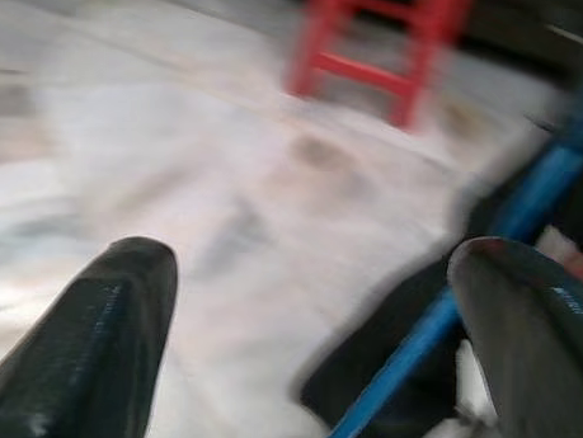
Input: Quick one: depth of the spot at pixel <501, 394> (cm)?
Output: 8cm.
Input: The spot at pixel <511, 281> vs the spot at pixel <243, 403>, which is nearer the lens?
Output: The spot at pixel <511, 281>.
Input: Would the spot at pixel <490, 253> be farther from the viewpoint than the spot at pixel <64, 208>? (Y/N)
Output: N.
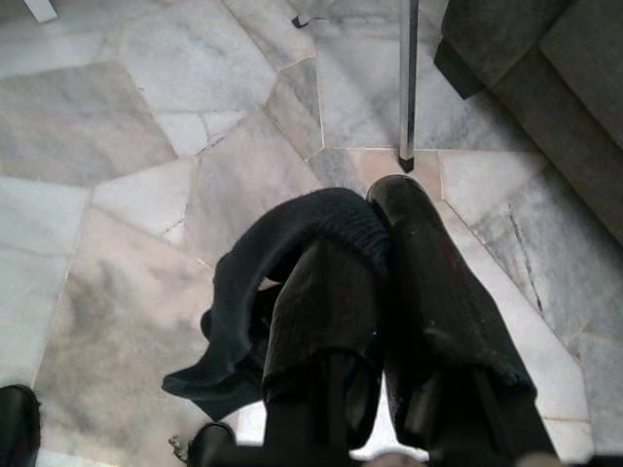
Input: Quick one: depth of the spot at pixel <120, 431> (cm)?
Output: 58cm.
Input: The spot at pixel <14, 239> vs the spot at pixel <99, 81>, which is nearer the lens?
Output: The spot at pixel <14, 239>.
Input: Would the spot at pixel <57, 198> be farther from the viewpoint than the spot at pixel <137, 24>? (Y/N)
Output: N.
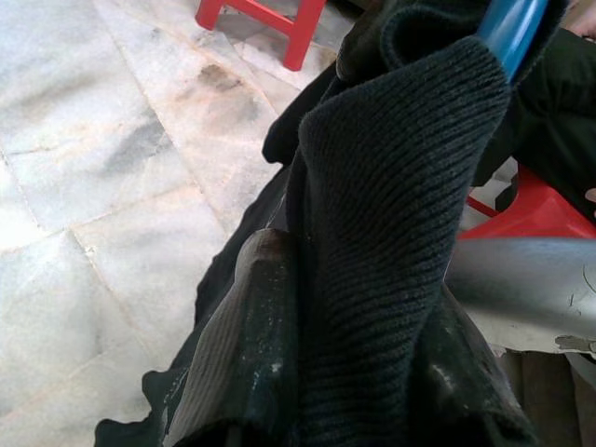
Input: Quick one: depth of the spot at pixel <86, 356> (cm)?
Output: 65cm.
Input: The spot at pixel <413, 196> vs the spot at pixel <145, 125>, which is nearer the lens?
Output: The spot at pixel <413, 196>.
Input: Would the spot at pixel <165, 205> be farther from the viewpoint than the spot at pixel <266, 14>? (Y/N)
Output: N.
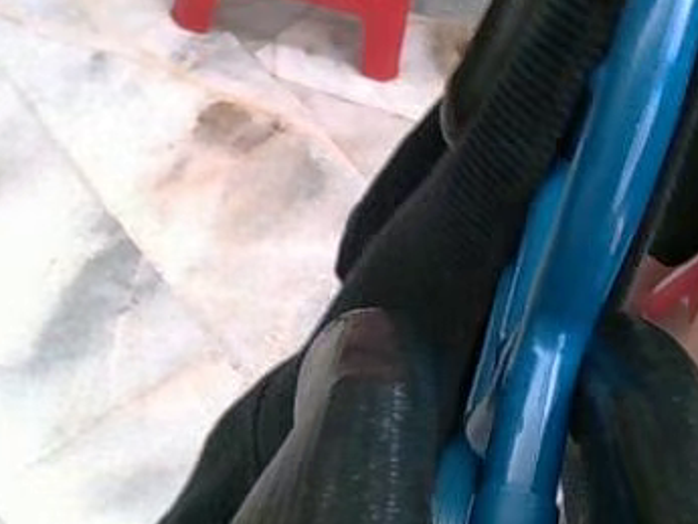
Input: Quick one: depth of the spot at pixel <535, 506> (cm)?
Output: 8cm.
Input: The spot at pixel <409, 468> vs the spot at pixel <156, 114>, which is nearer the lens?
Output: The spot at pixel <409, 468>.
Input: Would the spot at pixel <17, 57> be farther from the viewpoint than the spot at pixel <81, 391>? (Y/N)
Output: Y.
